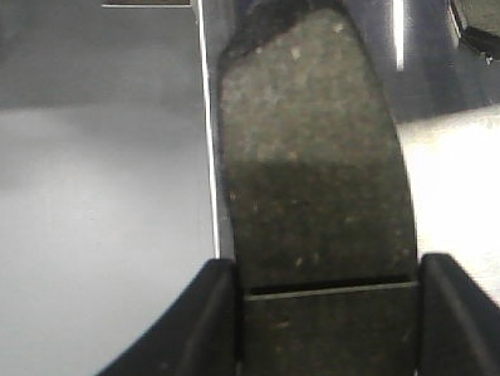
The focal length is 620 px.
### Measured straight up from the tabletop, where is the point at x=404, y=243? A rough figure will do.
7 inches

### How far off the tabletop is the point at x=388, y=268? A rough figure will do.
7 inches

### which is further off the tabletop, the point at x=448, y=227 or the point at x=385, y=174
the point at x=385, y=174

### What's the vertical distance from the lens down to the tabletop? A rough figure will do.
12 inches

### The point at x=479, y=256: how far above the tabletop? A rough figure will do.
0 inches

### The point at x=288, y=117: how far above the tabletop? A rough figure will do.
8 inches

